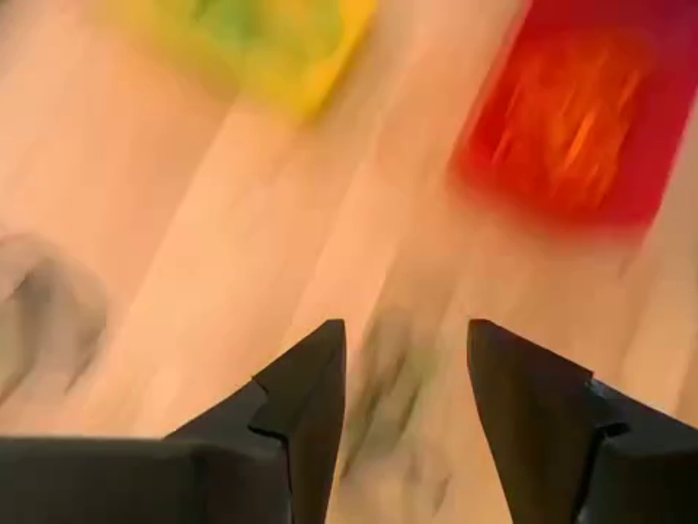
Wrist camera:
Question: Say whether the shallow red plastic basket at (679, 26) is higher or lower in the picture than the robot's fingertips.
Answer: higher

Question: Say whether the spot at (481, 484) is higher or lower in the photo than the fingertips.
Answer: lower

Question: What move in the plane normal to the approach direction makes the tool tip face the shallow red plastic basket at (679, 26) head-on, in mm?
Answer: right 203 millimetres, then up 100 millimetres

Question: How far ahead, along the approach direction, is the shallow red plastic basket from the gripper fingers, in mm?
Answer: about 258 millimetres

